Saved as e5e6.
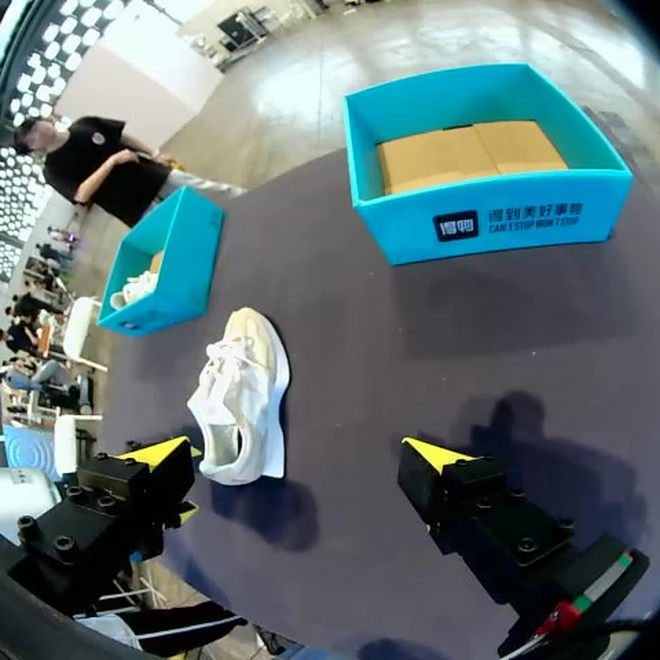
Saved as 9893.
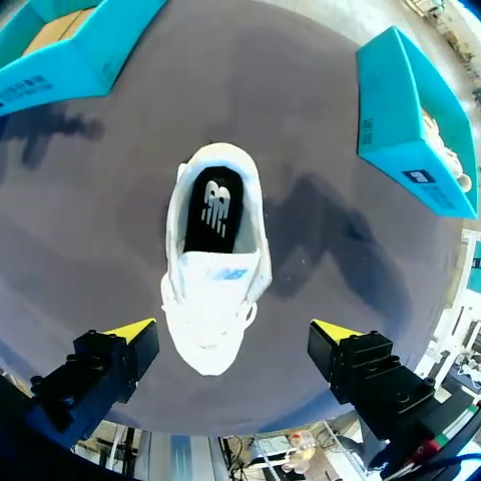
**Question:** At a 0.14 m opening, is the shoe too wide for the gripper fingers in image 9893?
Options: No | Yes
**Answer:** No

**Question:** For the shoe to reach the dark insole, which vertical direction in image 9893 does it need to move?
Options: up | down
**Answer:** up

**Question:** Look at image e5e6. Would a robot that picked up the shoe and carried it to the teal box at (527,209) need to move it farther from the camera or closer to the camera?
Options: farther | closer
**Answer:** closer

